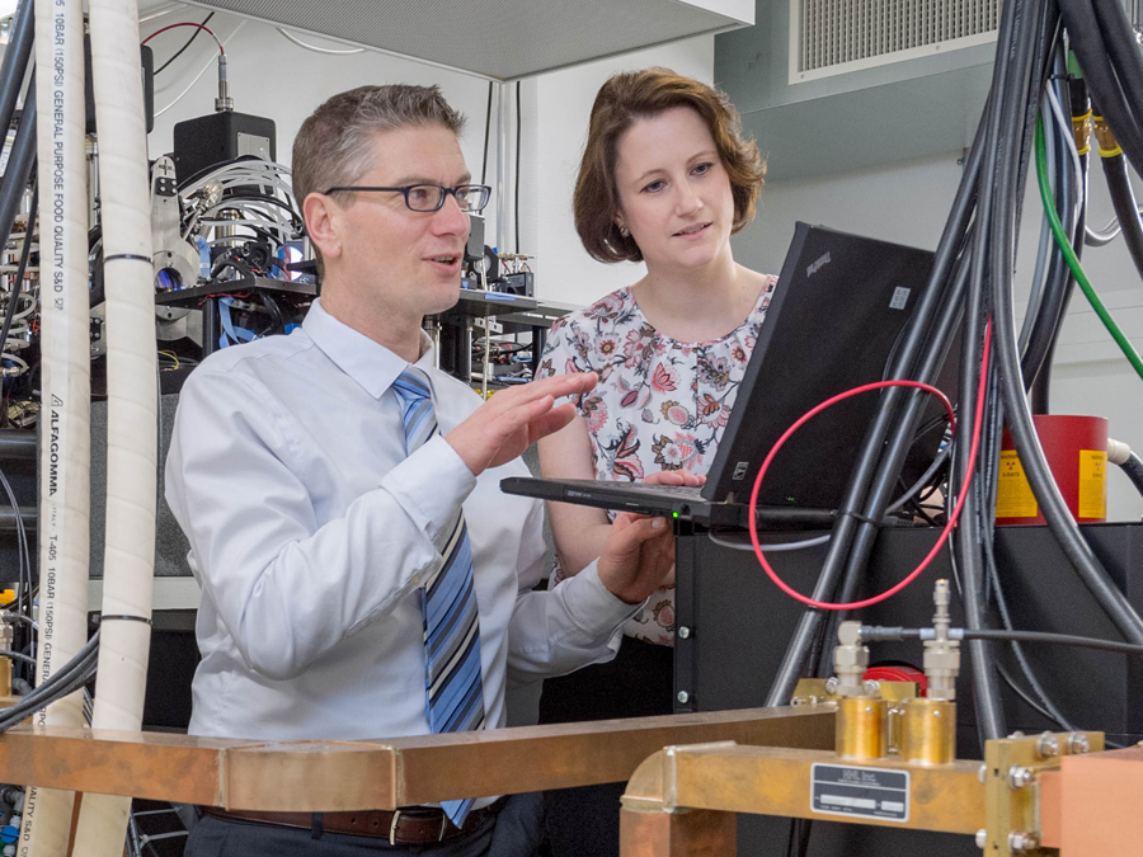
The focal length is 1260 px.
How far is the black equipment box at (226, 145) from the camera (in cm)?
244.7
